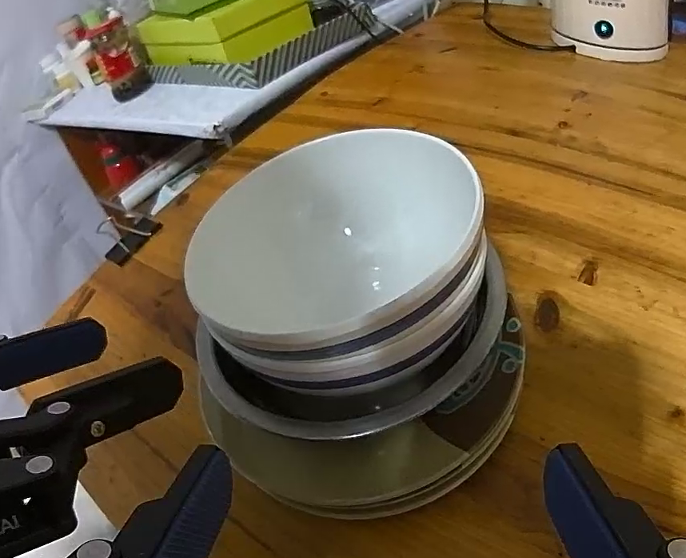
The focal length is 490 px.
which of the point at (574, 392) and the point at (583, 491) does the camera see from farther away The point at (574, 392).
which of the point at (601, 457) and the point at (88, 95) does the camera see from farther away The point at (88, 95).
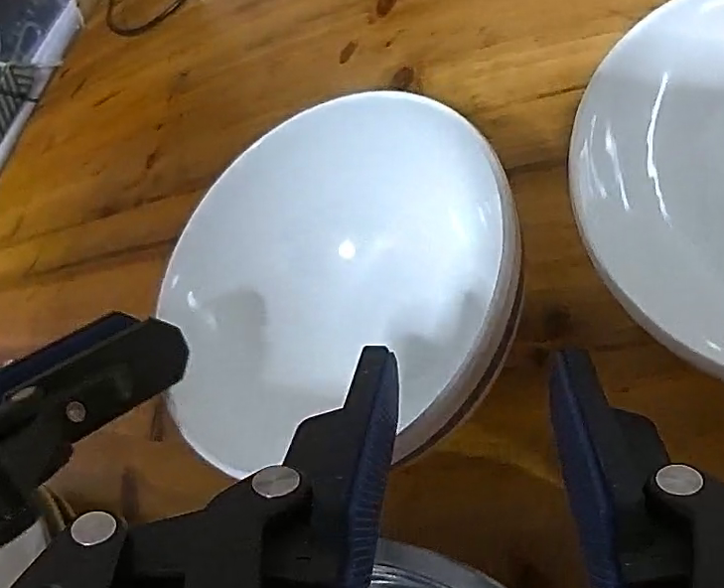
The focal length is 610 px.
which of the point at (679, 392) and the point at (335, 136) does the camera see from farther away The point at (335, 136).
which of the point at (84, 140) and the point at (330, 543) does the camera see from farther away The point at (84, 140).
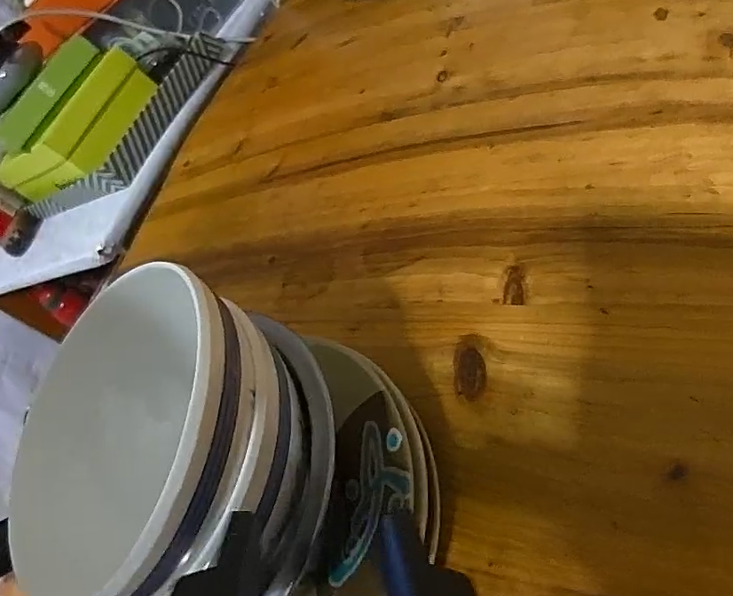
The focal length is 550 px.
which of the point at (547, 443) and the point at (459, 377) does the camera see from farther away The point at (459, 377).
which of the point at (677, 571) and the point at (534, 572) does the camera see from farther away The point at (534, 572).
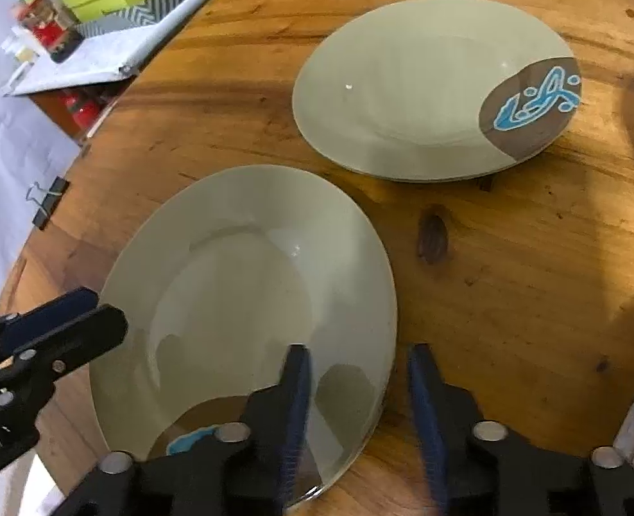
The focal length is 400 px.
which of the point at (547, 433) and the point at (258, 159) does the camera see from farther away The point at (258, 159).
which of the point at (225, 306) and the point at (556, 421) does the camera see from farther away The point at (225, 306).
